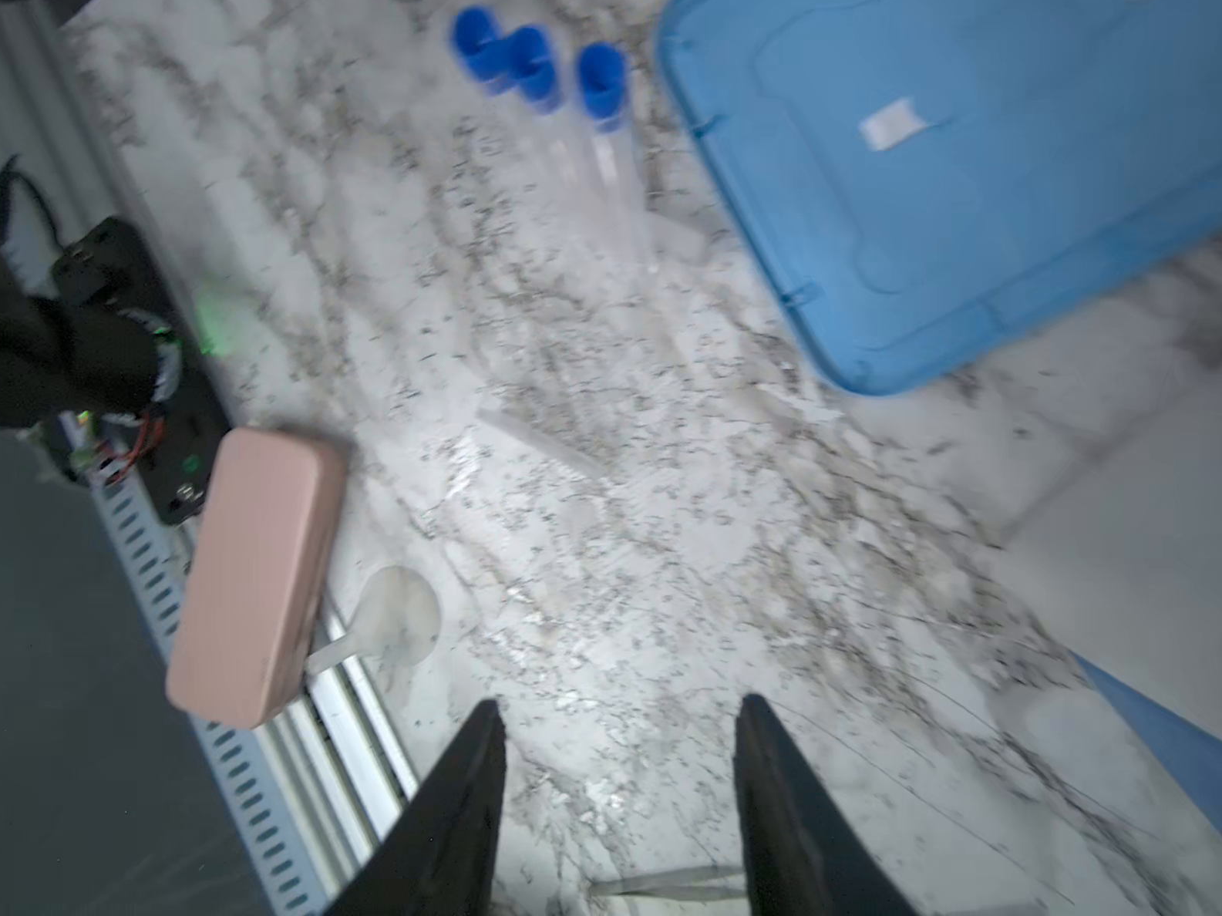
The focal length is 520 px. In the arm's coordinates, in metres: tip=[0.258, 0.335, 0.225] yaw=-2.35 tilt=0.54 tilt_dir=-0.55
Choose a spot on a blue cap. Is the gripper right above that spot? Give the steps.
Blue cap: at (602, 62)
Going straight down, the gripper lands at: (651, 550)
Offset right in the image ≈ -0.005 m
Offset up in the image ≈ 0.151 m
Image right, in the arm's axes = (cos(yaw), sin(yaw)) = (cos(-2.35), sin(-2.35)) = (-0.703, -0.711)
Image up, in the arm's axes = (-sin(yaw), cos(yaw)) = (0.711, -0.703)
Move = offset right × image right + offset up × image up = -0.005 × (-0.703, -0.711) + 0.151 × (0.711, -0.703) = (0.111, -0.103) m
New position = tip + move = (0.258, 0.335) + (0.111, -0.103) = (0.369, 0.232) m
Length of the move = √(0.111² + (-0.103)²) = 0.151 m
Lined up (within 0.02 m)? 0.151 ≥ 0.02, so no
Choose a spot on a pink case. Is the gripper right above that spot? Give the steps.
Pink case: at (242, 641)
Going straight down, the gripper lands at: (651, 550)
Offset right in the image ≈ -0.239 m
Offset up in the image ≈ -0.051 m
Image right, in the arm's axes = (cos(yaw), sin(yaw)) = (cos(-2.35), sin(-2.35)) = (-0.703, -0.711)
Image up, in the arm's axes = (-sin(yaw), cos(yaw)) = (0.711, -0.703)
Move = offset right × image right + offset up × image up = -0.239 × (-0.703, -0.711) + (-0.051) × (0.711, -0.703) = (0.132, 0.206) m
New position = tip + move = (0.258, 0.335) + (0.132, 0.206) = (0.390, 0.541) m
Length of the move = √(0.132² + 0.206²) = 0.245 m
Lined up (within 0.02 m)? 0.245 ≥ 0.02, so no
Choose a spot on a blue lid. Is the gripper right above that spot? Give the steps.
Blue lid: at (962, 153)
Going straight down, the gripper lands at: (651, 550)
Offset right in the image ≈ 0.167 m
Offset up in the image ≈ 0.200 m
Image right, in the arm's axes = (cos(yaw), sin(yaw)) = (cos(-2.35), sin(-2.35)) = (-0.703, -0.711)
Image up, in the arm's axes = (-sin(yaw), cos(yaw)) = (0.711, -0.703)
Move = offset right × image right + offset up × image up = 0.167 × (-0.703, -0.711) + 0.200 × (0.711, -0.703) = (0.025, -0.259) m
New position = tip + move = (0.258, 0.335) + (0.025, -0.259) = (0.283, 0.076) m
Length of the move = √(0.025² + (-0.259)²) = 0.260 m
Lined up (within 0.02 m)? 0.260 ≥ 0.02, so no
